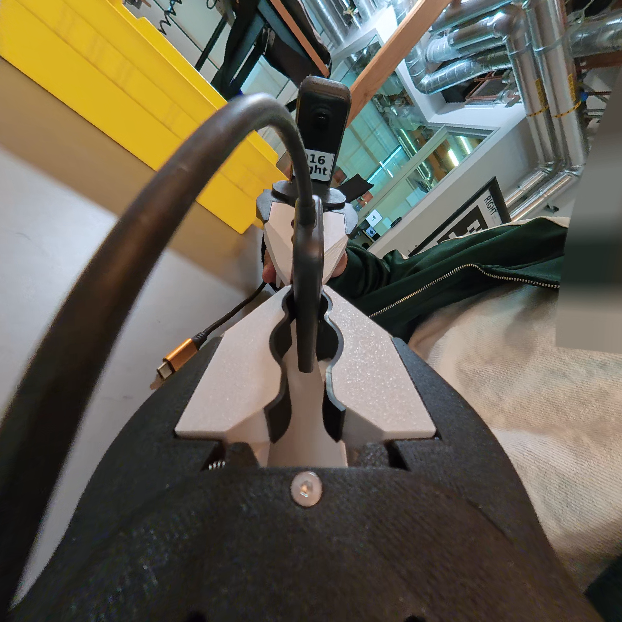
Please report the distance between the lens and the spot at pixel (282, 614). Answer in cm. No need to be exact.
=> Roughly 4 cm from the viewpoint.
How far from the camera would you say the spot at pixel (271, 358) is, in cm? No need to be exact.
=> It's about 9 cm away.
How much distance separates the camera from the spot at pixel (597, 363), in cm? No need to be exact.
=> Roughly 22 cm from the viewpoint.
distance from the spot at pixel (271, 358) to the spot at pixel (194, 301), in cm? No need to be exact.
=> Roughly 15 cm.
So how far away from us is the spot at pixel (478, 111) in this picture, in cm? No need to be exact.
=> The spot at pixel (478, 111) sits about 306 cm away.
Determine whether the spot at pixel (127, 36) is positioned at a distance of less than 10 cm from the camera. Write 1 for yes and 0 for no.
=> 0
